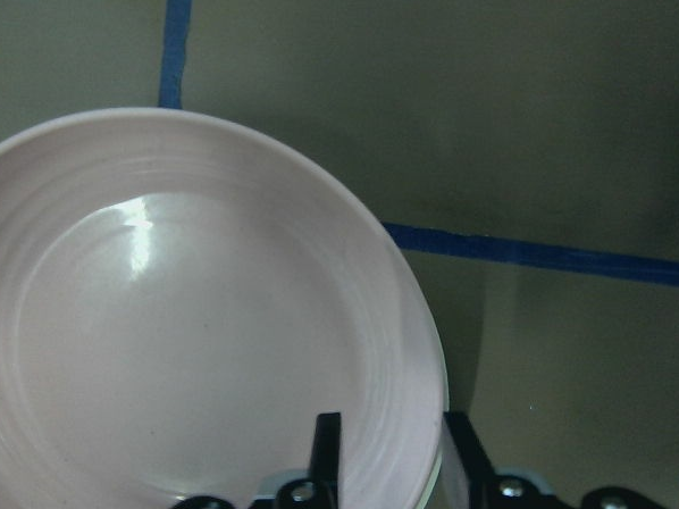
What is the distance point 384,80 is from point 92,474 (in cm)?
20.2

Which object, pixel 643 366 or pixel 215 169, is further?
pixel 643 366

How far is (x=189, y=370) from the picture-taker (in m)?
0.223

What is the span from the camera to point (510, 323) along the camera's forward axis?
8.80 inches

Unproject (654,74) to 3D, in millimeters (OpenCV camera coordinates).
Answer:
(122, -70, 200)

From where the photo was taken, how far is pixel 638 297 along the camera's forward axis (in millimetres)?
217

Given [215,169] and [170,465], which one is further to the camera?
[170,465]

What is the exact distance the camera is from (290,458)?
0.731 ft

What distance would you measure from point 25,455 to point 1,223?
0.096m

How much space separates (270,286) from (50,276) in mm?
89

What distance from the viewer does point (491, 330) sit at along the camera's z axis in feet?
0.737

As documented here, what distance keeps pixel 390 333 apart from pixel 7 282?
15.2 centimetres

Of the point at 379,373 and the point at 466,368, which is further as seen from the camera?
the point at 466,368

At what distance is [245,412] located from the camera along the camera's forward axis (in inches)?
8.81

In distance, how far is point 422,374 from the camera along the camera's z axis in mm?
196

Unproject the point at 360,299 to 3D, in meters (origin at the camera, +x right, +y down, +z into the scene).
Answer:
(0.008, 0.017, 0.206)

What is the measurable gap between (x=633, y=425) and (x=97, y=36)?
278 mm

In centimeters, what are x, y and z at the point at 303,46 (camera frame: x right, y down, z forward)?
(-1.4, -8.2, 20.9)

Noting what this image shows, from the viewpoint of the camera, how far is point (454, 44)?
20.4cm

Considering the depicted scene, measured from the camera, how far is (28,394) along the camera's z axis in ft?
0.735
